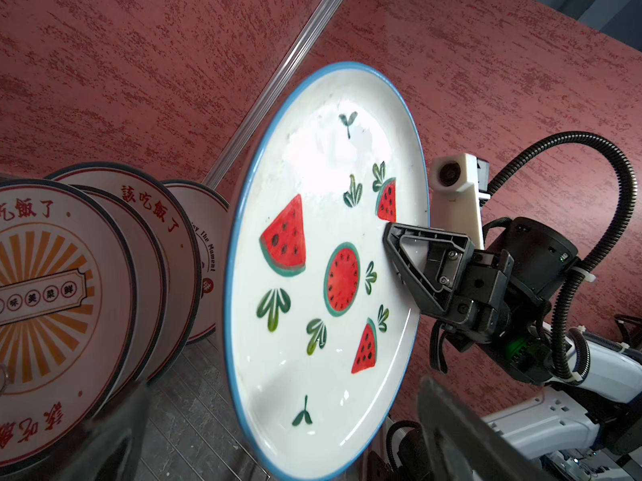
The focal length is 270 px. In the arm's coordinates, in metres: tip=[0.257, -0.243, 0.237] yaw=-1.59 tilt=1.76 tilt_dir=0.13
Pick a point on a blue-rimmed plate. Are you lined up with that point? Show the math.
Blue-rimmed plate: at (322, 313)
Where the gripper would land, going straight down: (248, 434)
Error right in the picture ≈ 0.019 m
Error up in the picture ≈ 0.057 m
Picture right, in the arm's axes = (cos(yaw), sin(yaw)) = (cos(-1.59), sin(-1.59)) = (-0.019, -1.000)
Picture up, in the arm's axes = (-sin(yaw), cos(yaw)) = (1.000, -0.019)
Move = error right * picture right + error up * picture up = 0.019 * (-0.019, -1.000) + 0.057 * (1.000, -0.019) = (0.057, -0.020) m
New position = tip + move = (0.257, -0.243) + (0.057, -0.020) = (0.314, -0.263) m
Distance to move = sqrt(0.057^2 + (-0.020)^2) = 0.060 m
Lined up (within 0.02 m)? 0.060 >= 0.02, so no
